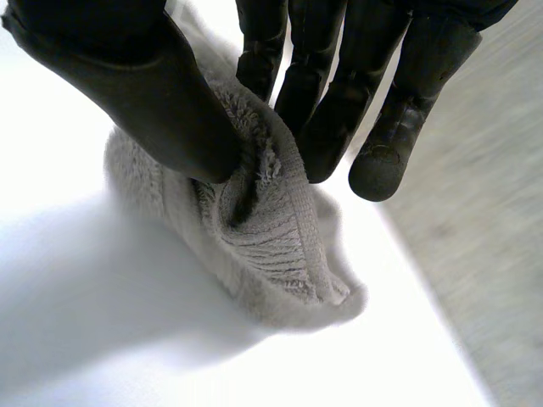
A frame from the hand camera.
Operator: For the surface at (438, 242) and the surface at (437, 350), how much farther from the camera is the first?
Robot: approx. 91 millimeters
Operator: For the surface at (405, 203) and the surface at (538, 221), how much farther from the camera is the first?
Robot: approx. 108 millimeters
Operator: distance from camera to the surface at (539, 78)?
Robot: approx. 481 millimeters
Operator: What's the spatial distance between the surface at (438, 242) and the surface at (538, 221)?
Robot: approx. 138 millimeters
Operator: depth of the surface at (454, 230)
Robot: approx. 544 millimeters
